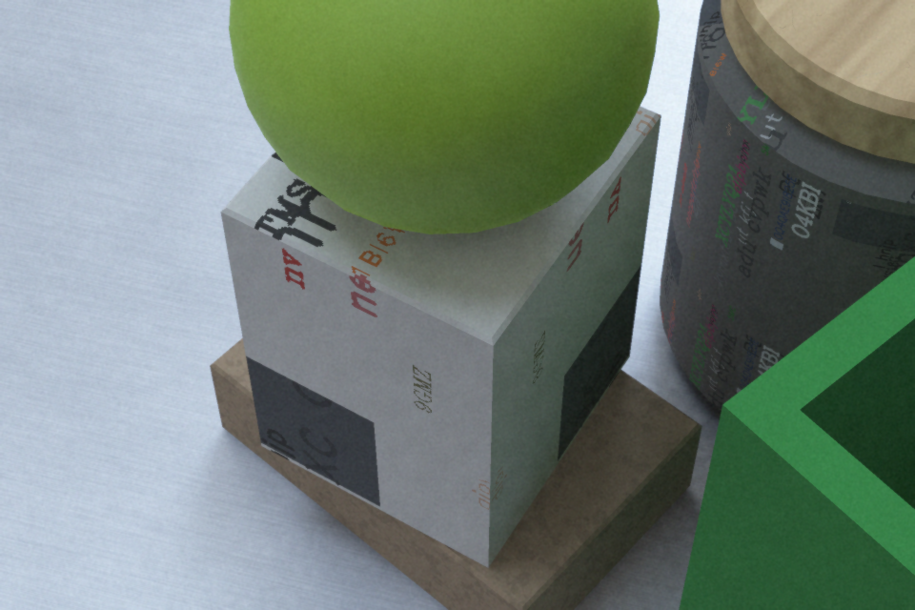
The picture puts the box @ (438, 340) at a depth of 11.7 inches.
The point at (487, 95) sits 10.1 inches from the camera.
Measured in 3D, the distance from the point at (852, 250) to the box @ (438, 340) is 3.5 inches.
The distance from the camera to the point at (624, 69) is 10.6 inches.
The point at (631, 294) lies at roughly 14.1 inches from the camera.
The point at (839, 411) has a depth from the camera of 10.9 inches.
